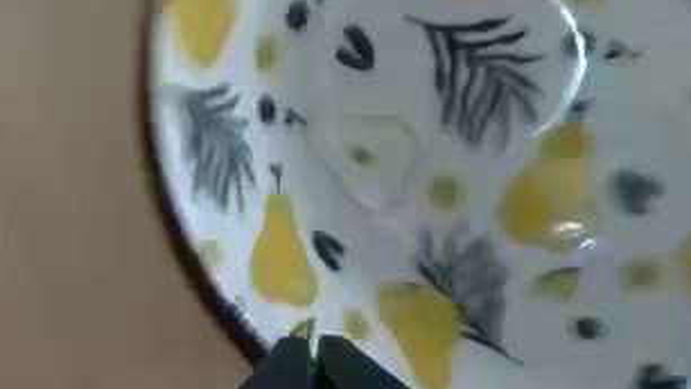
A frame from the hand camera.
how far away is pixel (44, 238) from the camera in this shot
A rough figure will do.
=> About 29cm
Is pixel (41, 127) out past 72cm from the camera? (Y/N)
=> N
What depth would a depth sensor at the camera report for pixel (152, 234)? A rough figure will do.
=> About 30cm
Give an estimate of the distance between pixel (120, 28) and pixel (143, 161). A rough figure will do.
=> About 6cm
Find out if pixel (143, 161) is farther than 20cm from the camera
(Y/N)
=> Y
